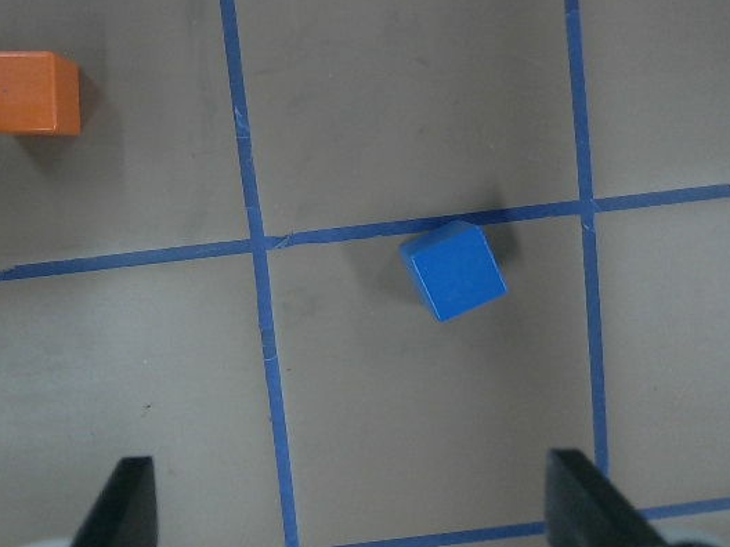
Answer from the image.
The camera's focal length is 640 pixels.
teleop check: sideways distance from claw to the blue block at (451, 263)? (in centimeters) Digits only. Use signs: + is right.
8.5
vertical distance from gripper axis to the blue block at (451, 263) (gripper frame)? (in centimeters) Digits only. Positive means down.
-1.3
What is the remaining forward travel for the fingers to reach the blue block at (451, 263)? (in centimeters) Digits only.
25.4
